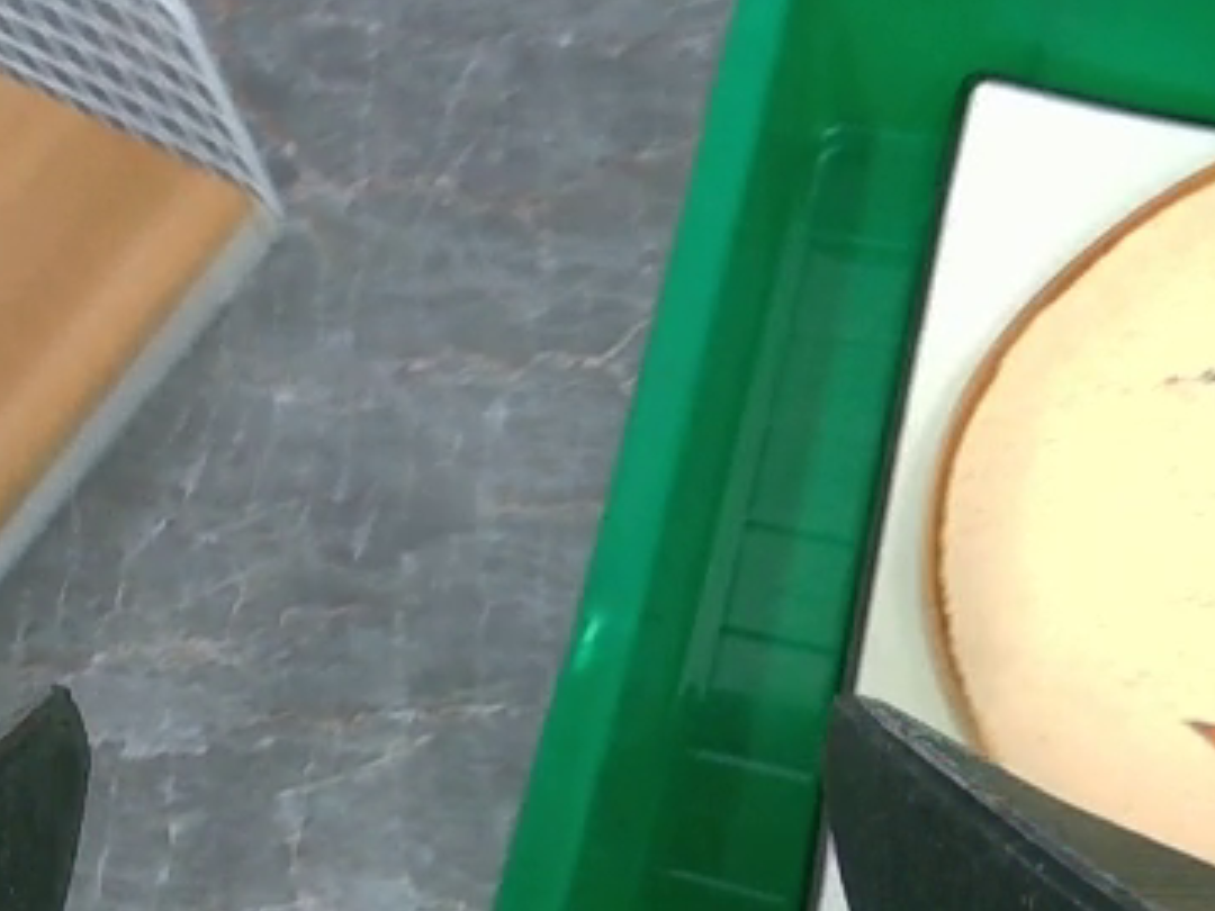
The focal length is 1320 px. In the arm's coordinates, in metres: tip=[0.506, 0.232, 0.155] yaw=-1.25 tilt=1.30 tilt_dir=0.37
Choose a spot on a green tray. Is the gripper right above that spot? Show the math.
Green tray: pixel (653, 892)
Going straight down, the gripper lands at: (535, 865)
Error right in the picture ≈ 0.017 m
Error up in the picture ≈ 0.005 m (measured in the arm's xy plane; from this camera angle, the point appears below the landing spot)
Picture right, in the arm's axes = (cos(yaw), sin(yaw)) = (cos(-1.25), sin(-1.25)) = (0.315, -0.949)
Picture up, in the arm's axes = (-sin(yaw), cos(yaw)) = (0.949, 0.315)
Move = error right × picture right + error up × picture up = 0.017 × (0.315, -0.949) + 0.005 × (0.949, 0.315) = (0.010, -0.015) m
Goal = tip + move = (0.506, 0.232) + (0.010, -0.015) = (0.516, 0.217) m
Length of the move = √(0.010² + (-0.015)²) = 0.018 m
Lined up (within 0.02 m)? 0.018 < 0.02, so yes
